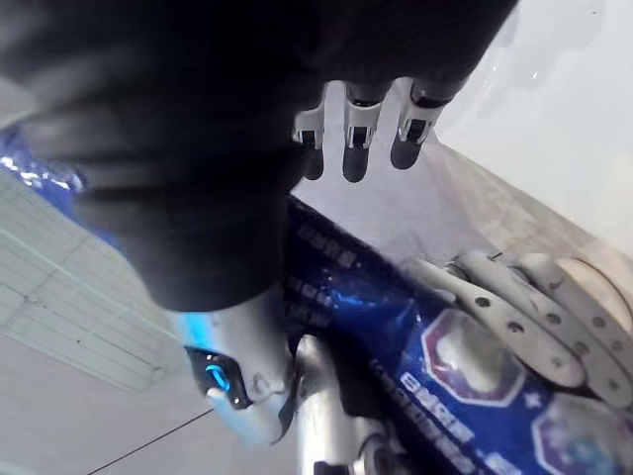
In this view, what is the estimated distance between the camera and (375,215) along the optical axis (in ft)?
1.899

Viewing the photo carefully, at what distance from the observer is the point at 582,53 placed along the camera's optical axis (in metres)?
0.197

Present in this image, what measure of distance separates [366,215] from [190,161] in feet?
1.786

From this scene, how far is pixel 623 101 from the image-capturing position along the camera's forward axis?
169 mm

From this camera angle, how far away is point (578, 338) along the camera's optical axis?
0.088 m

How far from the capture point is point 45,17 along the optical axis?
0.038 metres

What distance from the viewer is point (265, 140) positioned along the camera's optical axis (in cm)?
5.7

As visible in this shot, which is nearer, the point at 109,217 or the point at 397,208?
the point at 109,217

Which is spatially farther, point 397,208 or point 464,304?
point 397,208

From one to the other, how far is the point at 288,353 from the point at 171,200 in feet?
0.182

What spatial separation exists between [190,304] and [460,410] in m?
0.076

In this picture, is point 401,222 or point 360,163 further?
point 401,222

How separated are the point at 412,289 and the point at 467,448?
44mm

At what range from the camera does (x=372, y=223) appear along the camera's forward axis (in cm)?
58.8

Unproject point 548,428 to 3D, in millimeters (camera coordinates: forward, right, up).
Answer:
(71, 58, -45)

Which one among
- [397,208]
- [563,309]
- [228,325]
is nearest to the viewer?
[228,325]

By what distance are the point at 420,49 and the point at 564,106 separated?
240 millimetres

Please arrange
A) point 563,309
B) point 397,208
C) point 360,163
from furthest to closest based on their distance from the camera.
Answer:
point 397,208 > point 360,163 > point 563,309

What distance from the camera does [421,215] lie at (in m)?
0.589

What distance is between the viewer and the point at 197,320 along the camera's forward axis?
0.072 meters

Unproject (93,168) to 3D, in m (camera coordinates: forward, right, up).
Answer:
(0.051, -0.037, 0.013)

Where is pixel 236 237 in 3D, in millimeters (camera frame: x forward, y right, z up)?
(61, -15, 2)
